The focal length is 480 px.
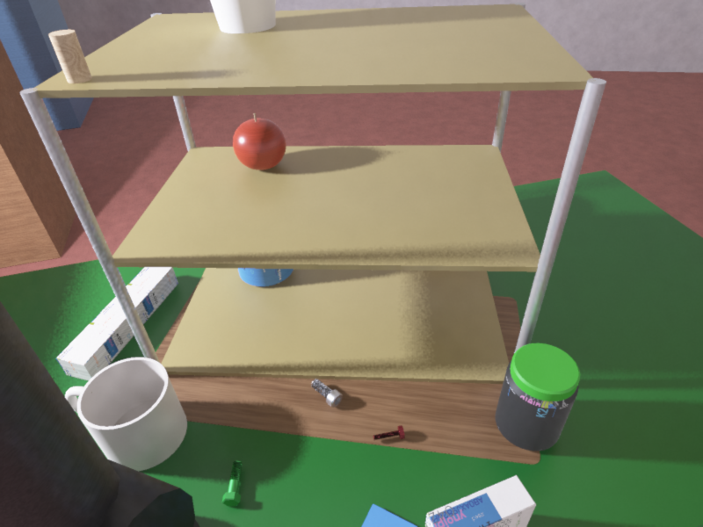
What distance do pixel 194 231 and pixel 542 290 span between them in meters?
0.38

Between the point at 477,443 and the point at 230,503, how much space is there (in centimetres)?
26.4

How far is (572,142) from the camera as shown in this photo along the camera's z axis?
38.3cm

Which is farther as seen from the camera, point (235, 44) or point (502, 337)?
point (502, 337)

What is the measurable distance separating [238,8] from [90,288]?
0.49 metres

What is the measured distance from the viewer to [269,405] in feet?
1.87

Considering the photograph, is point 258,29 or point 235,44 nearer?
point 235,44

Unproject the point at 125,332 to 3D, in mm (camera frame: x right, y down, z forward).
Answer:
(-306, 93, 650)

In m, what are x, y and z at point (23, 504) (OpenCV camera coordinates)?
(-0.174, 0.128, 0.255)

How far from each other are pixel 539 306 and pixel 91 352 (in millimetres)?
533

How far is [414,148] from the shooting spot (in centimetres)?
67.6

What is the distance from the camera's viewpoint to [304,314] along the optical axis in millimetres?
680

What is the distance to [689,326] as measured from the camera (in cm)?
64.3

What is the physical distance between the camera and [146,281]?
2.316 ft

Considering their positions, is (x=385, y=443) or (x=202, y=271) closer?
(x=385, y=443)

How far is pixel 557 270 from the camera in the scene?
74.3cm

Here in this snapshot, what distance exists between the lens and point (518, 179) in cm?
234.3
